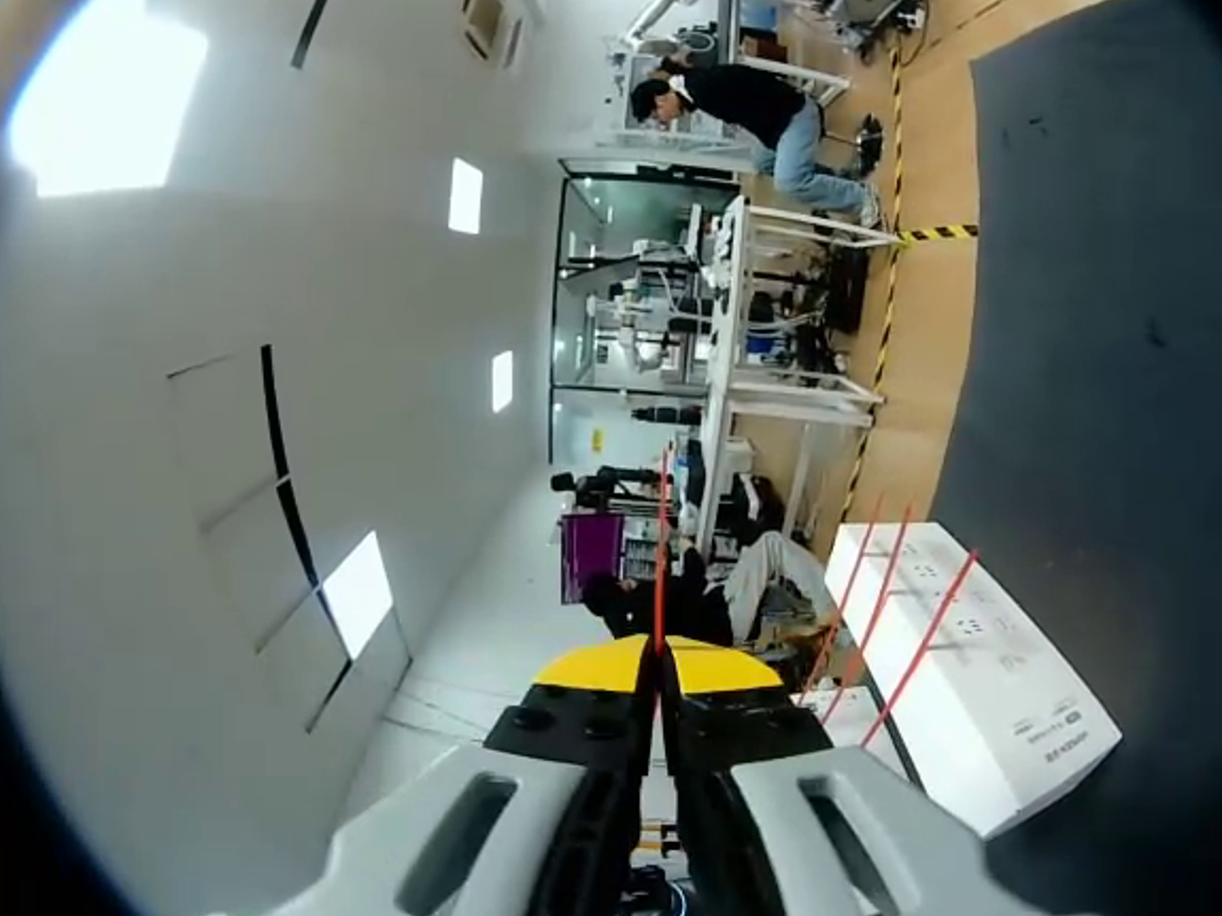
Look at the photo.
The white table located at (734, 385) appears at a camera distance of 175.8 cm.
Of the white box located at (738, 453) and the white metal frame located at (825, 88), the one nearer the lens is the white metal frame.
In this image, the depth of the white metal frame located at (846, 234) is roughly 195.5 cm.
